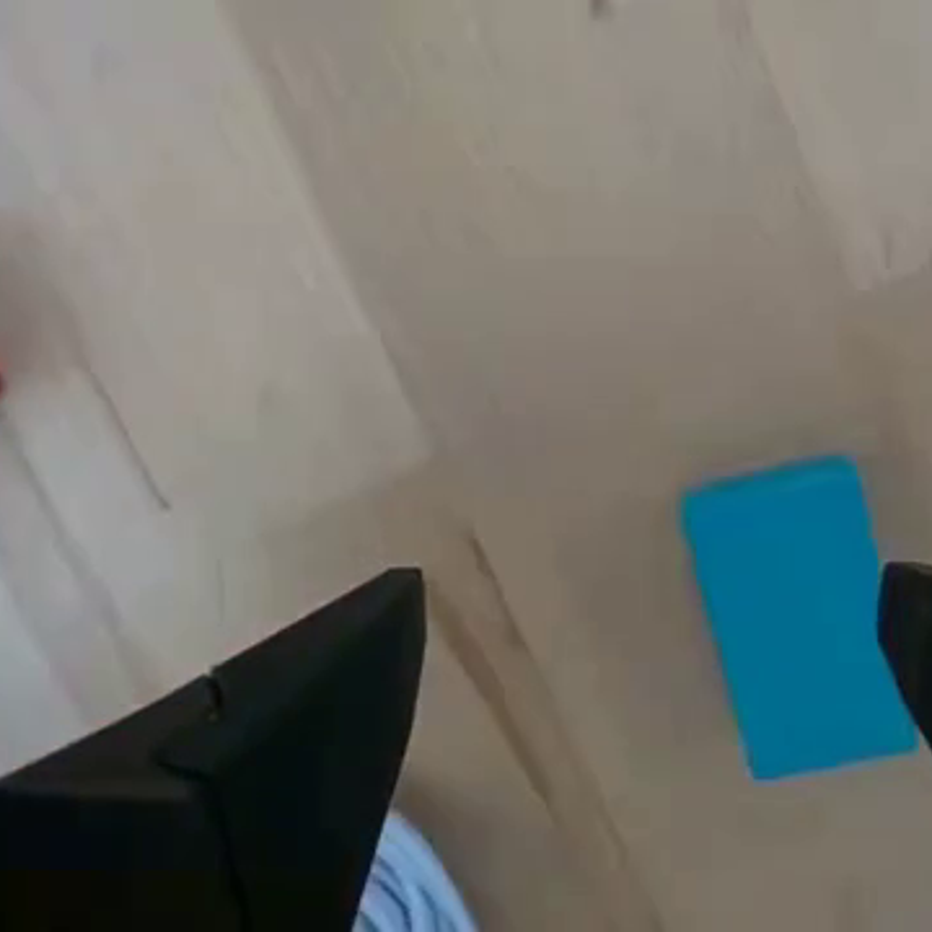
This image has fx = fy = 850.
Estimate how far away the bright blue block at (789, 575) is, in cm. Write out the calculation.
Real span: about 6.2 cm
Opposite edges: (765, 472), (833, 765)
Apparent span = sqrt((833 - 765)^2 + (765 - 472)^2) = 301 px
Depth = focal length * real span / apparent span = 850 * 6.2 / 301 = 17.5 cm
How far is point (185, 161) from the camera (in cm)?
18.0
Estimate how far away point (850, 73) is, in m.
0.159
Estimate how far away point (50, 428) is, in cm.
19.9
